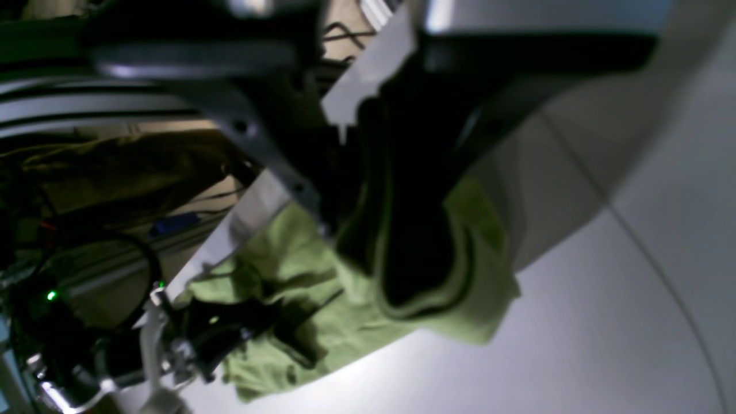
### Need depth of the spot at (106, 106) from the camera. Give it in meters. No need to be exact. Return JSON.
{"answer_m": 0.25}

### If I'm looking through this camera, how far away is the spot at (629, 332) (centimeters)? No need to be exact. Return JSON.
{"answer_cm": 19}

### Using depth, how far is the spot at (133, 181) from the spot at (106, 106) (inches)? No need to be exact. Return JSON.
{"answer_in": 31}

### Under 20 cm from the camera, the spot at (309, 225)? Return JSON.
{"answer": false}

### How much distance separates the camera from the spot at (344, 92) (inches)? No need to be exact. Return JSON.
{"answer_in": 9}

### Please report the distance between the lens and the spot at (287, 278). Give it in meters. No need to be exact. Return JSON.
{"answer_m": 0.34}

